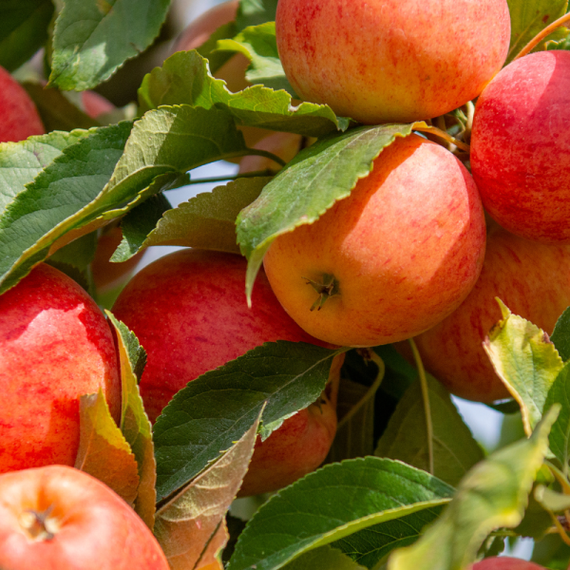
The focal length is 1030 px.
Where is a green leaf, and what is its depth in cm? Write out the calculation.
Pixel: (136, 417)
Edges: (107, 311), (151, 529)
Size in pixels = sqrt((151 - 107)^2 + (529 - 311)^2) = 222 px
True size ≈ 6.4 cm
Distance = focal length * true size / size in pixels = 1030 * 6.4 / 222 = 29.7 cm
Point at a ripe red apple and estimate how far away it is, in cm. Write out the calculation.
Pixel: (214, 336)
Edges: (151, 264), (314, 467)
Size in pixels = sqrt((314 - 151)^2 + (467 - 264)^2) = 260 px
True size ≈ 8.8 cm
Distance = focal length * true size / size in pixels = 1030 * 8.8 / 260 = 34.9 cm
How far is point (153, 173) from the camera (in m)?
0.327
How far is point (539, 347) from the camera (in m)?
0.296
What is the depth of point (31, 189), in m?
0.313
